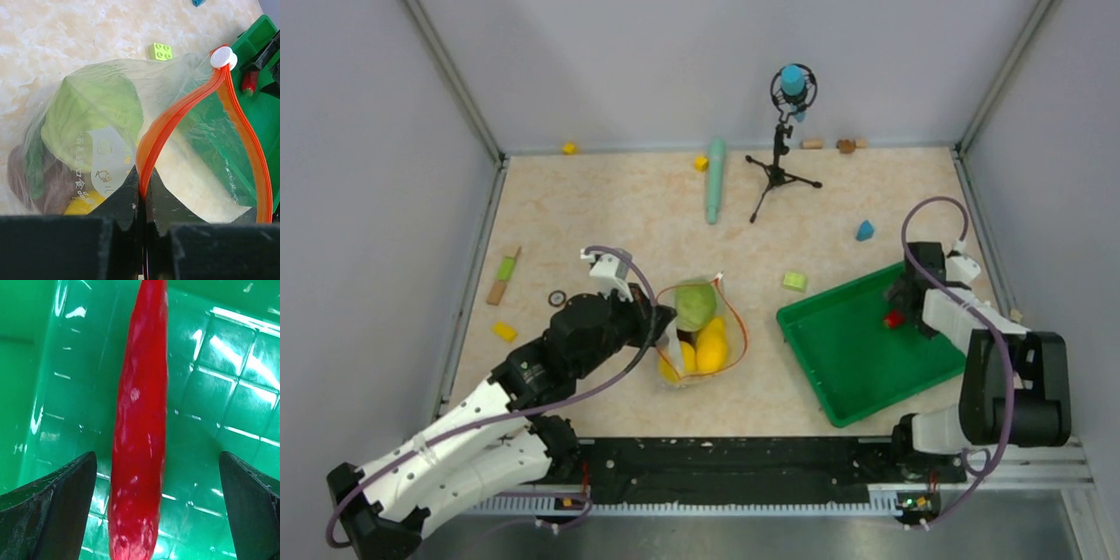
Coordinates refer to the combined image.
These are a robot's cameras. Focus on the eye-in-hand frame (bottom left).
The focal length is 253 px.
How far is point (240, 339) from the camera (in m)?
0.137
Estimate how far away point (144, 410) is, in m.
0.121
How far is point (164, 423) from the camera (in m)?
0.129
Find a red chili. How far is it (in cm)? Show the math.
Position in the image: (141, 420)
Opposite edges: (116, 418), (165, 421)
Apparent size = sqrt((165 - 116)^2 + (421 - 418)^2) = 49 px
True size: about 2.5 cm
Distance from the camera = focal length * true size / apparent size = 253 * 2.5 / 49 = 12.9 cm
